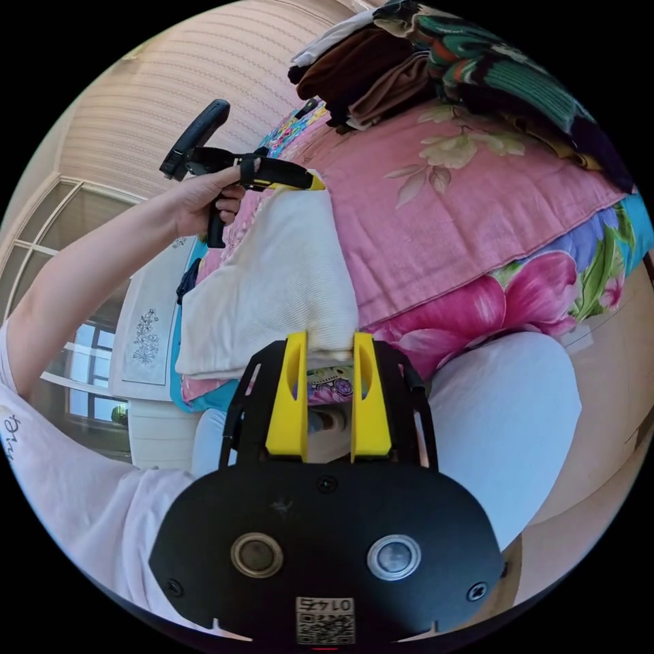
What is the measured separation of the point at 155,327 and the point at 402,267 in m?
1.419

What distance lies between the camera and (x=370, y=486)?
1.68 inches

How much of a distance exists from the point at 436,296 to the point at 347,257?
0.316 ft

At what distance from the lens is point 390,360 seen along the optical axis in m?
0.094

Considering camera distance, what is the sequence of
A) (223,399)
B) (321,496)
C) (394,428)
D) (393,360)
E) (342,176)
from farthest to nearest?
(223,399) > (342,176) > (393,360) > (394,428) > (321,496)

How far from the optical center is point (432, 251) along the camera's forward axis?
134 mm

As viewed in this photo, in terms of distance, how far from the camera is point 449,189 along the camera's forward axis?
0.121 m

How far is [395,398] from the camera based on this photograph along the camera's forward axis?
7.5 cm

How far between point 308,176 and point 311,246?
0.116 m

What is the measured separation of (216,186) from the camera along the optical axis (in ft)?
0.527

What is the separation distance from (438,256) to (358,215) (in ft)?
0.332

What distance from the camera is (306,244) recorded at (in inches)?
7.07

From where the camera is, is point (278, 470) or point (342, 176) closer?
point (278, 470)

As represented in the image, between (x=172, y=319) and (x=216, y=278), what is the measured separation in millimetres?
1069

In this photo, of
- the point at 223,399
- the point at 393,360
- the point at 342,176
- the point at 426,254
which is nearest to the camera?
the point at 393,360

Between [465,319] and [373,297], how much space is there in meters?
0.082

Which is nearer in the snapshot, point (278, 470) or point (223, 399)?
point (278, 470)

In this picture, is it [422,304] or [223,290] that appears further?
[223,290]

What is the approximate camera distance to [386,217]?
160mm

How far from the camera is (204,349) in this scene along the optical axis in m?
0.331

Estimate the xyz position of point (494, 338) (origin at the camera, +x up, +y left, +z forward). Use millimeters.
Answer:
(-4, -146, 127)

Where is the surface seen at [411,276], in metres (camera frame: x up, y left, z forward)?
(0.047, -0.070, 0.146)

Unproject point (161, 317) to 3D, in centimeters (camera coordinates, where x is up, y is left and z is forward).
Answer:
(10.8, 109.9, 98.5)
